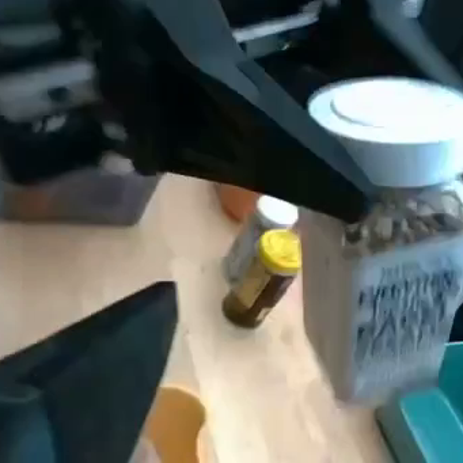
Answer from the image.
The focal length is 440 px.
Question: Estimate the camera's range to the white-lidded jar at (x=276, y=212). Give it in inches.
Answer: I'd estimate 17.9 in.

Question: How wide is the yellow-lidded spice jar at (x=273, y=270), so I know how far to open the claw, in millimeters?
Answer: Best guess: 44 mm.

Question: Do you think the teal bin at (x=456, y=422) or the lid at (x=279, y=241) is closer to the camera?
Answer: The lid is nearer.

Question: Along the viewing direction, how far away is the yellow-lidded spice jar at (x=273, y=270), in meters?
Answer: 0.411 m from the camera.

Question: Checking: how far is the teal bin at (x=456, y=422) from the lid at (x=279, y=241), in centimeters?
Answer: roughly 30.0 cm

